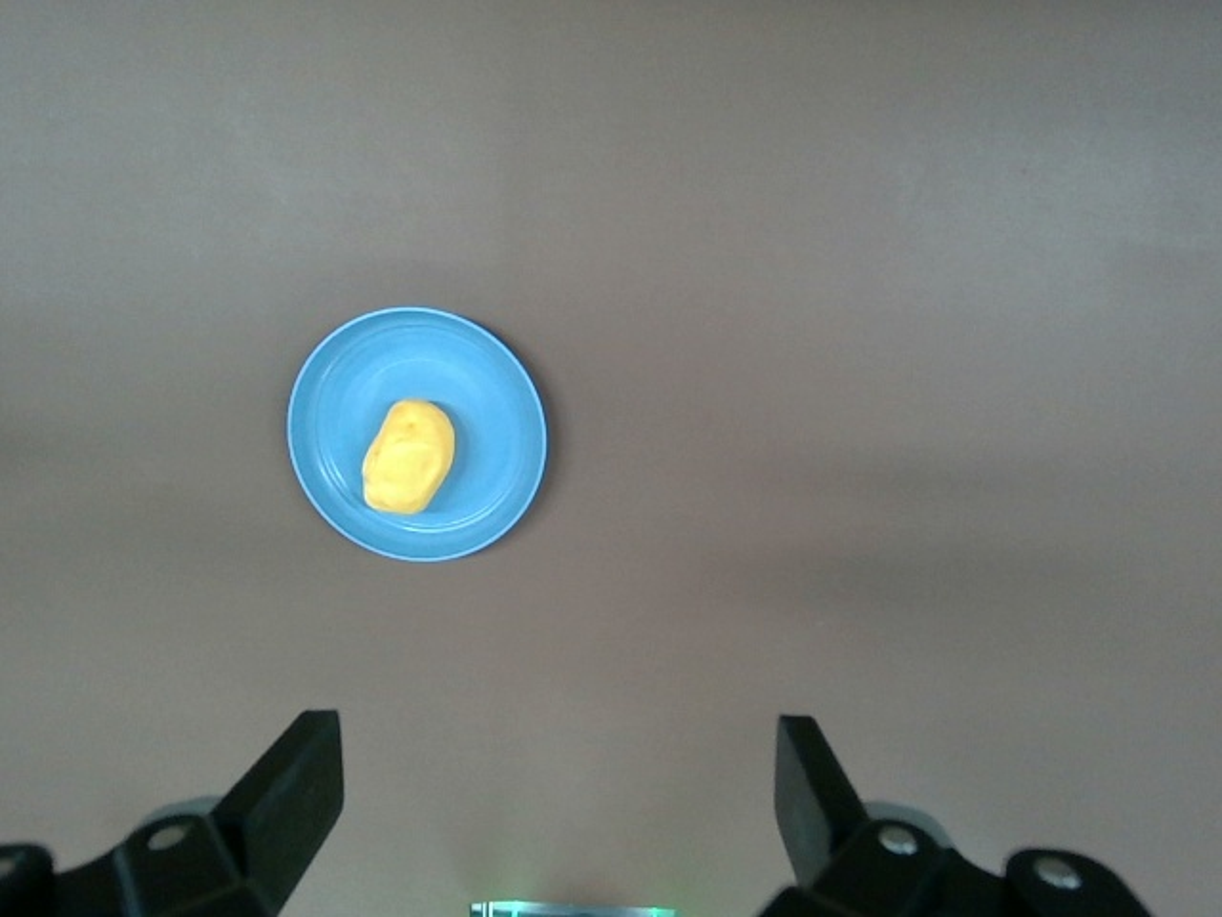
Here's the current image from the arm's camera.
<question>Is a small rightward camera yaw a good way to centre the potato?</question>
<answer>no</answer>
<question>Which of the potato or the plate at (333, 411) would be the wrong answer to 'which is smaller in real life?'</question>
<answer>the plate</answer>
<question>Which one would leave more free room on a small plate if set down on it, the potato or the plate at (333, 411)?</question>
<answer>the potato</answer>
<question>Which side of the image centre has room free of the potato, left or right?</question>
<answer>right</answer>
